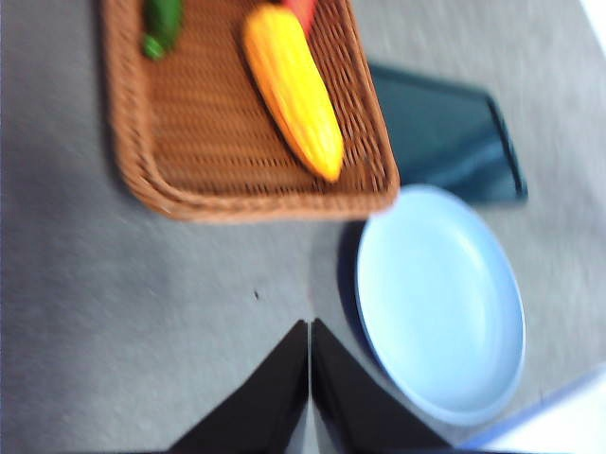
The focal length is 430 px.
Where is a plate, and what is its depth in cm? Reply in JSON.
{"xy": [440, 303], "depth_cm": 39.9}
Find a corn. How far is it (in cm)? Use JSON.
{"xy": [294, 90], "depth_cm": 32.0}
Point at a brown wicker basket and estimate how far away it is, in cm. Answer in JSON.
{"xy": [190, 181], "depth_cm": 29.5}
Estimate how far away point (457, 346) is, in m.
0.390
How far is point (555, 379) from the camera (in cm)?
45.5
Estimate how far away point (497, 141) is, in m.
0.550
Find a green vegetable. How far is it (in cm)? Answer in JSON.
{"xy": [162, 23], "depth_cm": 28.9}
